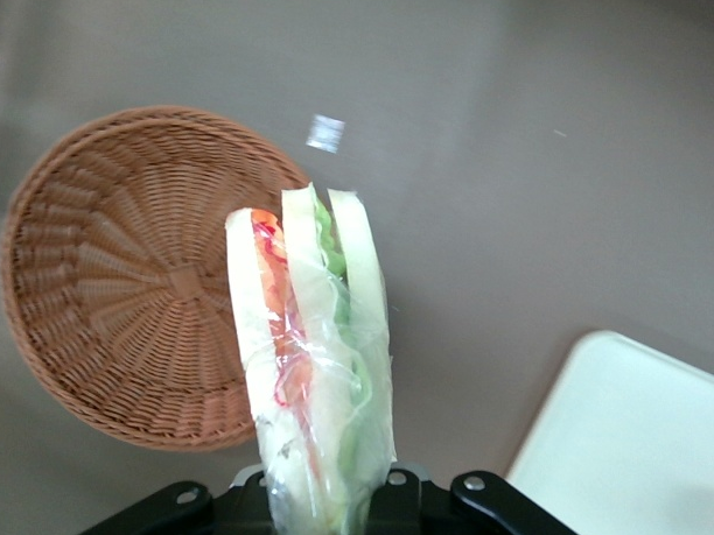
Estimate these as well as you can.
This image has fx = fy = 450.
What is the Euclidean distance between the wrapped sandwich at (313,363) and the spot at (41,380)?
0.382 m

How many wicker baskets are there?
One

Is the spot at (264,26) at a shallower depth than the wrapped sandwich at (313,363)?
no

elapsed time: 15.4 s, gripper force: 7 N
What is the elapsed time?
15.4 s

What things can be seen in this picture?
Wrapped sandwich, wicker basket, white tray-like object, small silvery square, black gripper

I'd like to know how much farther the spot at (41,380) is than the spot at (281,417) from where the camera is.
0.275 m

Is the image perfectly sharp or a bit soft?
A bit soft

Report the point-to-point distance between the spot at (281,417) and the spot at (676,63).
0.476 m

